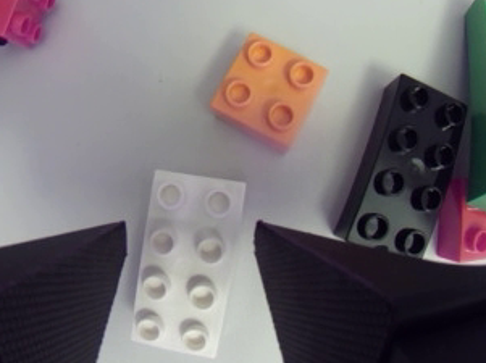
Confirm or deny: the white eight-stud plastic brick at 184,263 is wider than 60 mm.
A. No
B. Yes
A
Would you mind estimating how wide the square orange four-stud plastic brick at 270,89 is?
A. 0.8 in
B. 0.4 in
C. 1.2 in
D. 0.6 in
C
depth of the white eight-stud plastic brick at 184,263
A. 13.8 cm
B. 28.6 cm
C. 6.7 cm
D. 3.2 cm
A
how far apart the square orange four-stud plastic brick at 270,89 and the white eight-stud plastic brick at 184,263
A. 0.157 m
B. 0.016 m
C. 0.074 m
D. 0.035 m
C
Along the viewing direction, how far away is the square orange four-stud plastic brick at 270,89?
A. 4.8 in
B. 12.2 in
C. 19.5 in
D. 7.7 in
A
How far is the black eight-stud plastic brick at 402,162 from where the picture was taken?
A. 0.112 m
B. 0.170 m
A
